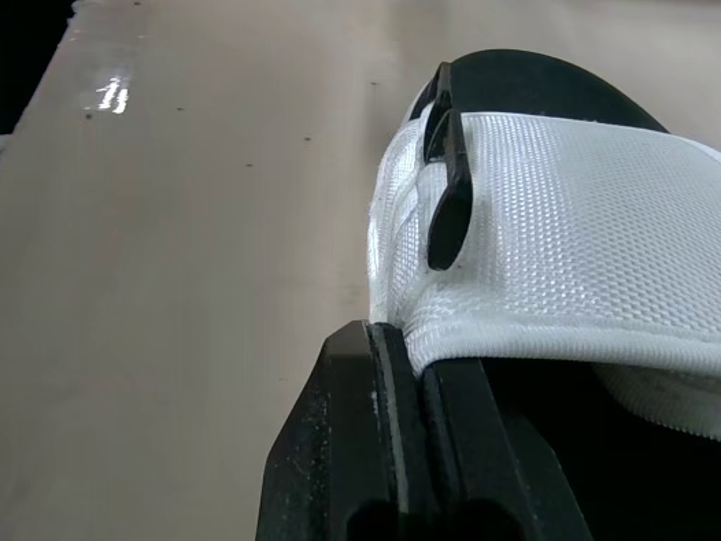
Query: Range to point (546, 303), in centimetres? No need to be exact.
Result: 7 cm
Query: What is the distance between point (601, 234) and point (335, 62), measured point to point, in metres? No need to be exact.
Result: 0.18 m
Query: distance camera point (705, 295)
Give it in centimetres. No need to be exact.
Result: 7 cm
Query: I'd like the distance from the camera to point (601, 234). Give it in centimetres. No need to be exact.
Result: 8 cm
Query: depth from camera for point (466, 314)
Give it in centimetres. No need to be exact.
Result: 7 cm
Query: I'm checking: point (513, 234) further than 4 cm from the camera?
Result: yes
